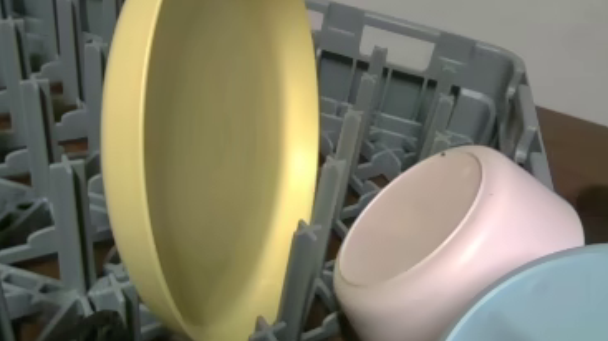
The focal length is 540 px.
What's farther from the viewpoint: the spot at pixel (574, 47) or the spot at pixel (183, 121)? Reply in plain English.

Measured from the camera, the farther of the spot at pixel (574, 47) and the spot at pixel (183, 121) is the spot at pixel (574, 47).

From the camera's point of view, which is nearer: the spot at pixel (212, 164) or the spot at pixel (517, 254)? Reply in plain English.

In the depth comparison of the spot at pixel (212, 164) and the spot at pixel (517, 254), the closer one is the spot at pixel (517, 254).

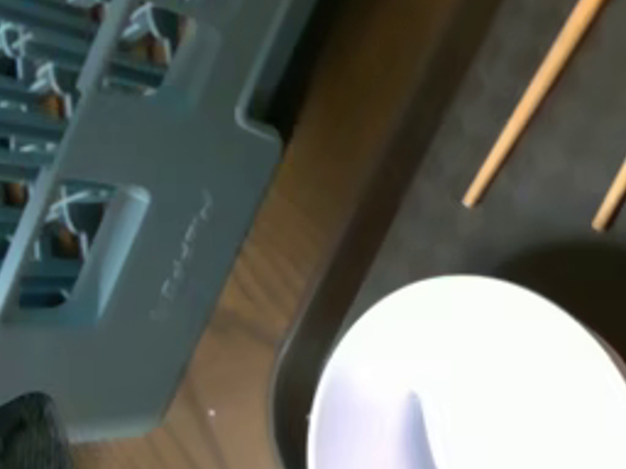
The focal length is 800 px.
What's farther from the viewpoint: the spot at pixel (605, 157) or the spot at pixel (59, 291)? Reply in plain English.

Measured from the camera, the farther of the spot at pixel (605, 157) and the spot at pixel (59, 291) is the spot at pixel (59, 291).

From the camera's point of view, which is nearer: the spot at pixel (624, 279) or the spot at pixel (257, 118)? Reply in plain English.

In the depth comparison of the spot at pixel (624, 279) and the spot at pixel (257, 118), the closer one is the spot at pixel (624, 279).

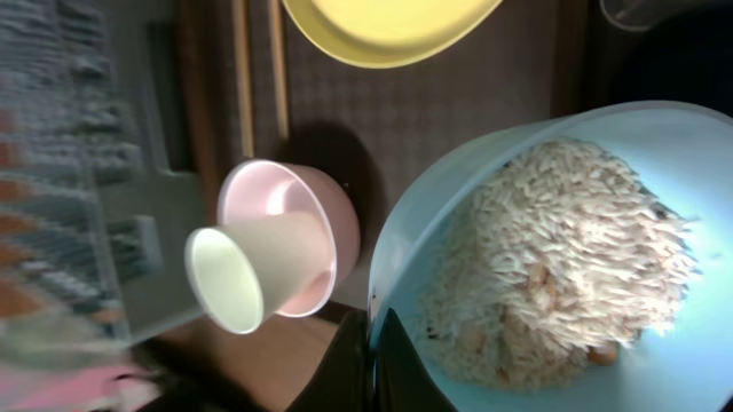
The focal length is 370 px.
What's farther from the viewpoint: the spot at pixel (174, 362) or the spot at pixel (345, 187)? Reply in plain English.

Measured from the camera, the farther of the spot at pixel (174, 362) and the spot at pixel (345, 187) is the spot at pixel (174, 362).

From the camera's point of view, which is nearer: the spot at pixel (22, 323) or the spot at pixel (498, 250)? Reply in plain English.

In the depth comparison of the spot at pixel (22, 323) and the spot at pixel (498, 250), the closer one is the spot at pixel (498, 250).

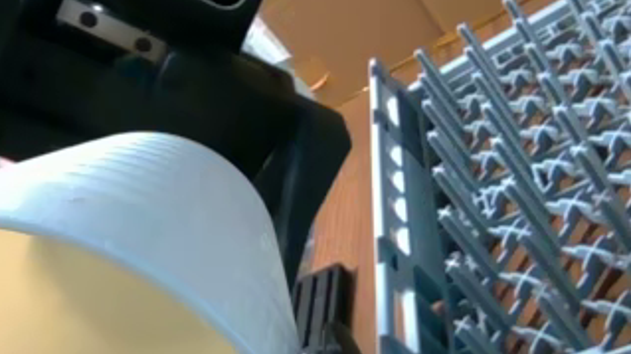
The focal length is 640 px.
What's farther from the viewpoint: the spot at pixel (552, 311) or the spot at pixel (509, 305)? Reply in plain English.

Measured from the camera, the farther of the spot at pixel (552, 311) and the spot at pixel (509, 305) is the spot at pixel (509, 305).

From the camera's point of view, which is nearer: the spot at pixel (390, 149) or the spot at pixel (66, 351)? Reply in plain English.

In the depth comparison of the spot at pixel (390, 149) and the spot at pixel (66, 351), the closer one is the spot at pixel (66, 351).

